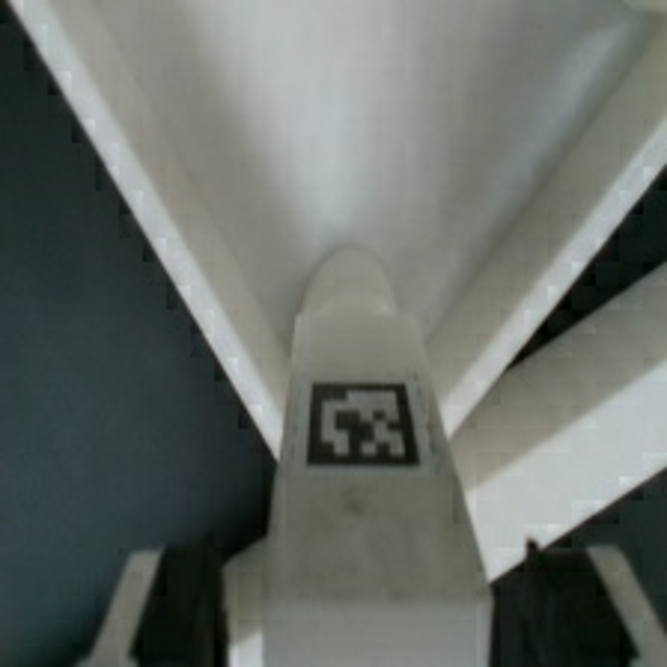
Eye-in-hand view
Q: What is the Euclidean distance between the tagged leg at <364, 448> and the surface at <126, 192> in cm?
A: 7.5 cm.
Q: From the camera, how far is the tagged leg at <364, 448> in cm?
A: 8.3 cm.
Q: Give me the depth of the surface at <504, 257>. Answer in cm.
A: 14.7 cm.
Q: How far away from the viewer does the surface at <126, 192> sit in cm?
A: 11.9 cm.
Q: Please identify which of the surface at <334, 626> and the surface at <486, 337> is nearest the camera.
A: The surface at <334, 626>.
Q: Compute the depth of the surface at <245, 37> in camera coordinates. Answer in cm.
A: 13.8 cm.
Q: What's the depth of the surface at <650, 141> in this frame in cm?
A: 12.1 cm.
